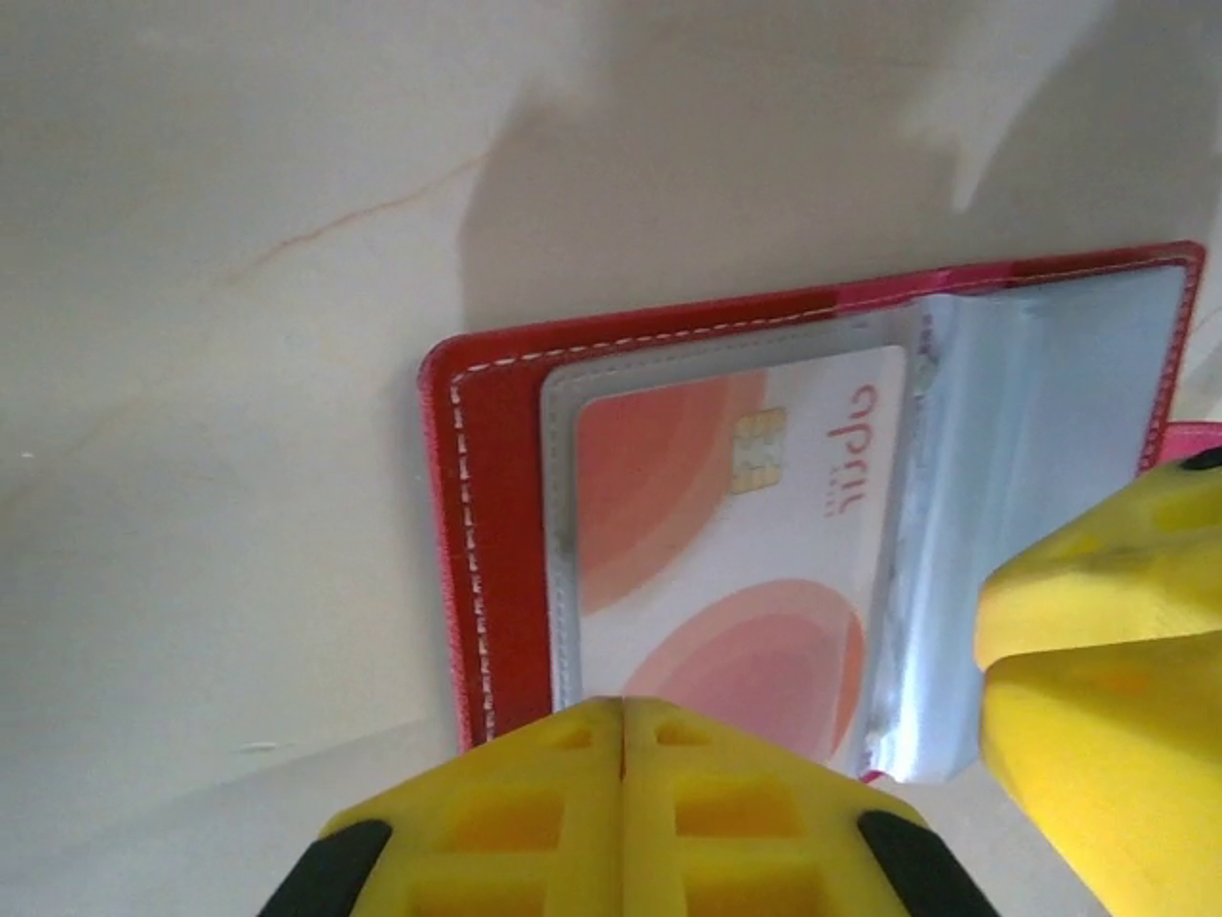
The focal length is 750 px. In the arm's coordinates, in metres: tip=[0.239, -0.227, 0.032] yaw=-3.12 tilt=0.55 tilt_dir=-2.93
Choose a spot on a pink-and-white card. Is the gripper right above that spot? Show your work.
Pink-and-white card: at (732, 491)
Spot straight below the gripper: (591, 699)
Offset right in the image ≈ 0.023 m
Offset up in the image ≈ 0.025 m
Image right, in the arm's axes = (cos(yaw), sin(yaw)) = (cos(-3.12), sin(-3.12)) = (-1.000, -0.022)
Image up, in the arm's axes = (-sin(yaw), cos(yaw)) = (0.022, -1.000)
Move = offset right × image right + offset up × image up = 0.023 × (-1.000, -0.022) + 0.025 × (0.022, -1.000) = (-0.022, -0.026) m
Target = tip + move = (0.239, -0.227) + (-0.022, -0.026) = (0.217, -0.253) m
Distance to move = √((-0.022)² + (-0.026)²) = 0.034 m
Lined up (within 0.02 m)? 0.034 ≥ 0.02, so no
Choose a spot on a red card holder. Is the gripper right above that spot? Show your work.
Red card holder: at (482, 381)
Spot straight below the gripper: (591, 699)
Offset right in the image ≈ -0.011 m
Offset up in the image ≈ 0.044 m
Image right, in the arm's axes = (cos(yaw), sin(yaw)) = (cos(-3.12), sin(-3.12)) = (-1.000, -0.022)
Image up, in the arm's axes = (-sin(yaw), cos(yaw)) = (0.022, -1.000)
Move = offset right × image right + offset up × image up = -0.011 × (-1.000, -0.022) + 0.044 × (0.022, -1.000) = (0.012, -0.044) m
Target = tip + move = (0.239, -0.227) + (0.012, -0.044) = (0.251, -0.271) m
Distance to move = √(0.012² + (-0.044)²) = 0.046 m
Lined up (within 0.02 m)? 0.046 ≥ 0.02, so no
